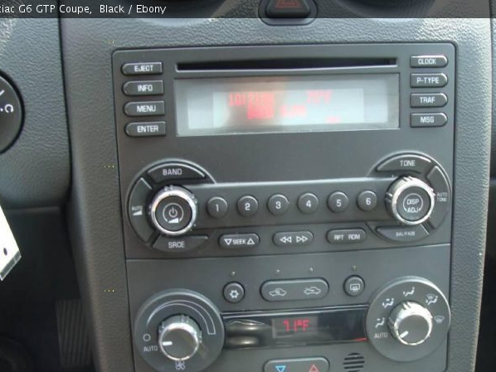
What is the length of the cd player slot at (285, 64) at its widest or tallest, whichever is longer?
4.9 in end to end.
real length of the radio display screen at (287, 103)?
About 5.0 in.
